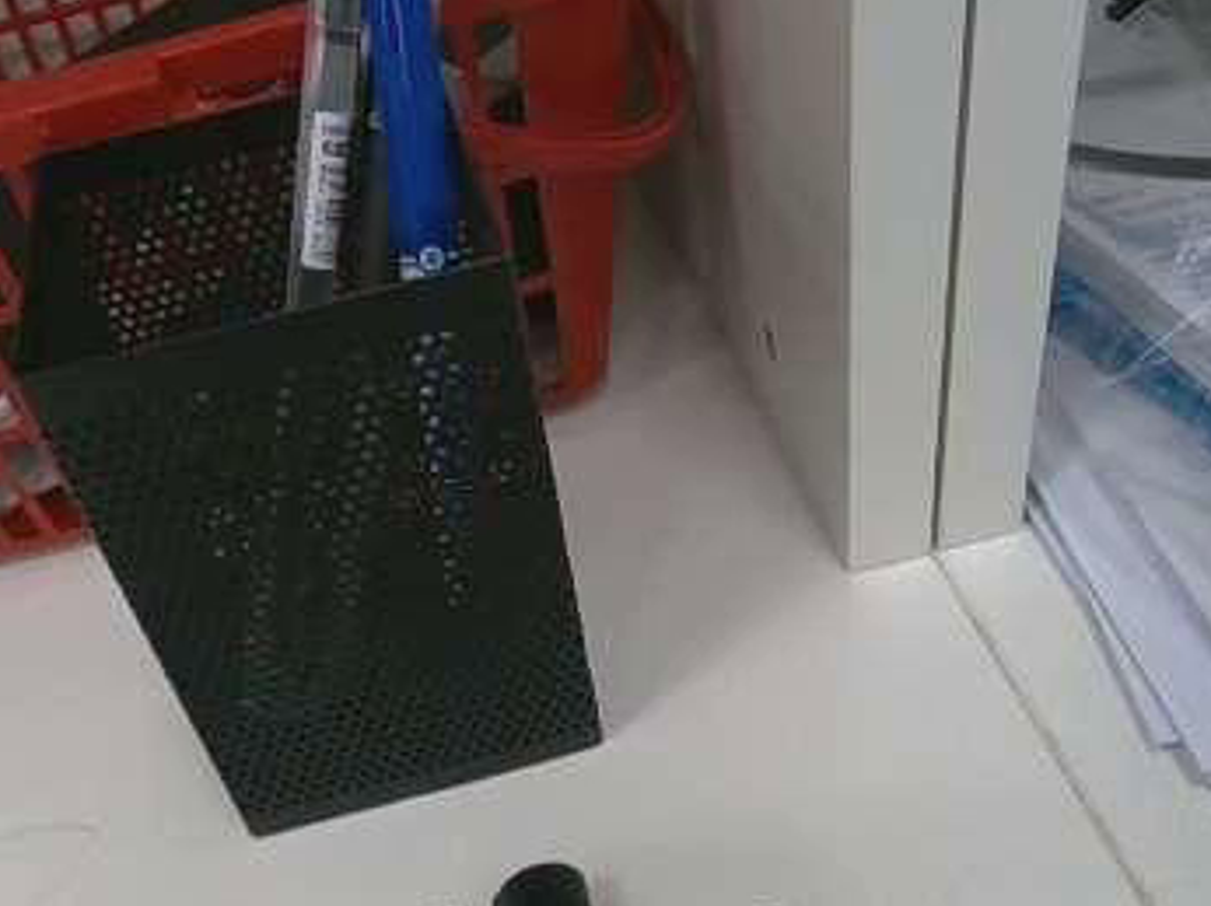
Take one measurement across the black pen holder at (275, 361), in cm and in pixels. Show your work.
Actual span ≈ 12.8 cm
Edges: (213, 122), (390, 798)
Span in pixels = √((390 − 213)² + (798 − 122)²) = 699 px
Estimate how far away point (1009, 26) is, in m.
0.208
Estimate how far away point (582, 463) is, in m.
0.326
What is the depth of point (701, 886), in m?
0.244
